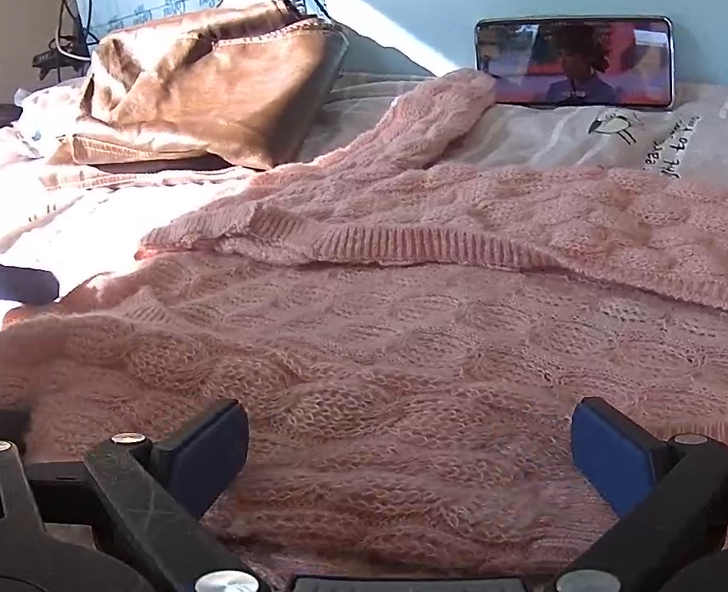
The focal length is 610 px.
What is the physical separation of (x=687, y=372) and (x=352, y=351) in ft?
0.353

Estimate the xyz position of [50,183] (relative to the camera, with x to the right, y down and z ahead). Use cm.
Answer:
(-27.3, -9.4, 47.9)

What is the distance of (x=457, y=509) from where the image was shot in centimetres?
12.7

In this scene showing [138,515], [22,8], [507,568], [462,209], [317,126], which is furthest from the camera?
[22,8]

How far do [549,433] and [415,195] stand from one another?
0.530ft

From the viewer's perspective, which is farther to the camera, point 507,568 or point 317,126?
point 317,126

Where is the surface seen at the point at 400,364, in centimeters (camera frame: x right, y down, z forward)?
(1.1, 2.1, 19.3)

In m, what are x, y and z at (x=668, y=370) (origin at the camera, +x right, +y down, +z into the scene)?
(0.091, 0.023, 0.169)

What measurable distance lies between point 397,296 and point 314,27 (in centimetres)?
34.5

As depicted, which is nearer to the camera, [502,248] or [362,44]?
[502,248]

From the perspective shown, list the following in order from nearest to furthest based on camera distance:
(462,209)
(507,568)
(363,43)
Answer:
(507,568), (462,209), (363,43)

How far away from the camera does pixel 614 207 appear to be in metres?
0.243

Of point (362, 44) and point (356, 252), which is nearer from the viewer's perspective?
point (356, 252)

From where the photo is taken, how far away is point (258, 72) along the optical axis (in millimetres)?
465

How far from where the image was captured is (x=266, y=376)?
0.576 feet

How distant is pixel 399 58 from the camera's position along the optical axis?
51.5 centimetres

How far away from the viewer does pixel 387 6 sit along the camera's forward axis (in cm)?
49.0

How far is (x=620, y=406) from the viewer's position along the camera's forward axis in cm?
16.1

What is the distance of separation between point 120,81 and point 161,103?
9.1 cm

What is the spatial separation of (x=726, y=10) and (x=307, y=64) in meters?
0.329

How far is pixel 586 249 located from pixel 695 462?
0.483 ft

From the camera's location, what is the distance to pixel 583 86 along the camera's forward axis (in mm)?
431

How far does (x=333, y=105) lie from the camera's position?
48.4 centimetres
